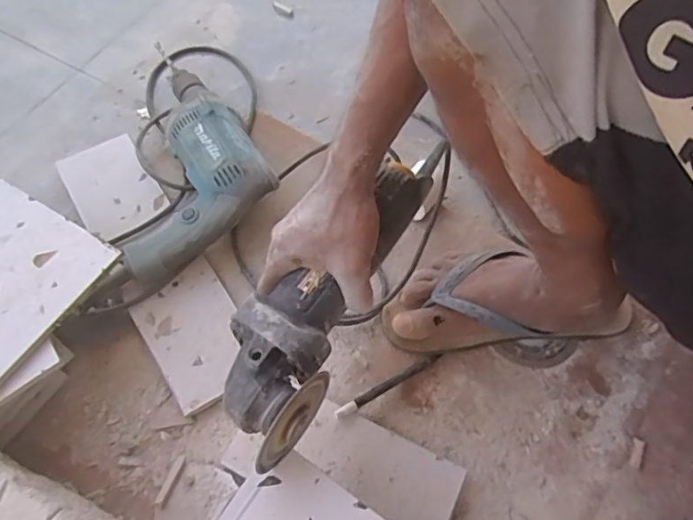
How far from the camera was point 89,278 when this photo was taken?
19.82 inches

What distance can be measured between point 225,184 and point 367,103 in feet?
0.797

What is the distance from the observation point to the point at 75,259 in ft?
1.696

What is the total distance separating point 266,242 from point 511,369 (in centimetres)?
30.6

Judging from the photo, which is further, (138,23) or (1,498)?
(138,23)

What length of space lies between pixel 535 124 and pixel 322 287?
8.39 inches

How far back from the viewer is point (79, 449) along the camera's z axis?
1.703 feet

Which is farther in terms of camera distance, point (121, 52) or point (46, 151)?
point (121, 52)

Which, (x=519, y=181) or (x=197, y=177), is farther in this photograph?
(x=197, y=177)

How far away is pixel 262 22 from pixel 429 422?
66.1 centimetres

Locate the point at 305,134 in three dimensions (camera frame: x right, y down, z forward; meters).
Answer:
(-0.056, -0.170, 0.728)

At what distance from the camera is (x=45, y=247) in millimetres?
529

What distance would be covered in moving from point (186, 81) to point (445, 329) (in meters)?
0.454

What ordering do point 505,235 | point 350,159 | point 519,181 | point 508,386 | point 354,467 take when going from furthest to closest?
point 505,235, point 508,386, point 354,467, point 350,159, point 519,181

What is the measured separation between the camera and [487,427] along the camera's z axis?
1.777 ft

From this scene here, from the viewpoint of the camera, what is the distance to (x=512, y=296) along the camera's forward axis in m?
0.541

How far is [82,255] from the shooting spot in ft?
1.698

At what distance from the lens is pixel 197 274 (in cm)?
60.5

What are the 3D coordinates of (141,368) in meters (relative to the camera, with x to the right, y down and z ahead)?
(-0.217, 0.114, 0.560)

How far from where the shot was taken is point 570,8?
0.219m

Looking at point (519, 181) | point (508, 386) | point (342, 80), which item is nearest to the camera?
point (519, 181)

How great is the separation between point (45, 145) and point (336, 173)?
0.503 metres

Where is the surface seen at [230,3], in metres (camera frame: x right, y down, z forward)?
(-0.189, -0.419, 0.874)
